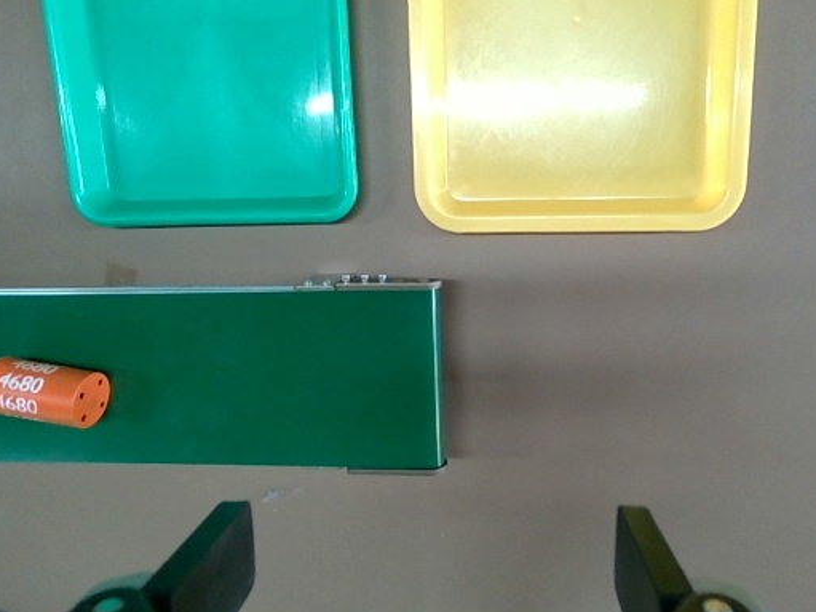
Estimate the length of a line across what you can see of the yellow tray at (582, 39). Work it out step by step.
True size ≈ 26.3 cm
Opposite edges: (412, 71), (752, 71)
Apparent size = 752 - 412 = 340 px
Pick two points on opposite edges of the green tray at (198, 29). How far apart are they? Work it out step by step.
True size ≈ 25.1 cm
Opposite edges: (52, 71), (349, 60)
Apparent size = √((349 - 52)² + (71 - 60)²) = 297 px
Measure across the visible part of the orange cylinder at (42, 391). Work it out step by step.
True size ≈ 4.5 cm
Opposite edges: (38, 419), (47, 363)
Apparent size = √((47 - 38)² + (419 - 363)²) = 57 px
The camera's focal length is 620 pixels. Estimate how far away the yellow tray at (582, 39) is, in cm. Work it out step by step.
Depth = focal length × true size / apparent size = 620 × 26.3 / 340 = 48.0 cm
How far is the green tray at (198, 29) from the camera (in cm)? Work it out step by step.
Depth = focal length × true size / apparent size = 620 × 25.1 / 297 = 52.4 cm
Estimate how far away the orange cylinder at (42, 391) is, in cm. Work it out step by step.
Depth = focal length × true size / apparent size = 620 × 4.5 / 57 = 48.9 cm
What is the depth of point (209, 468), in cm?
59.8
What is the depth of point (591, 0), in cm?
49.0
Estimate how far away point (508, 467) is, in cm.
57.5
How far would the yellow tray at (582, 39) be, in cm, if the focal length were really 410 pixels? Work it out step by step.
Depth = focal length × true size / apparent size = 410 × 26.3 / 340 = 31.7 cm
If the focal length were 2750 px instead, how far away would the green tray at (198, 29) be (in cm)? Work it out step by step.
Depth = focal length × true size / apparent size = 2750 × 25.1 / 297 = 232.4 cm
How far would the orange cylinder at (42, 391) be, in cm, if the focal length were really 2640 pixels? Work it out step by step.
Depth = focal length × true size / apparent size = 2640 × 4.5 / 57 = 208.4 cm
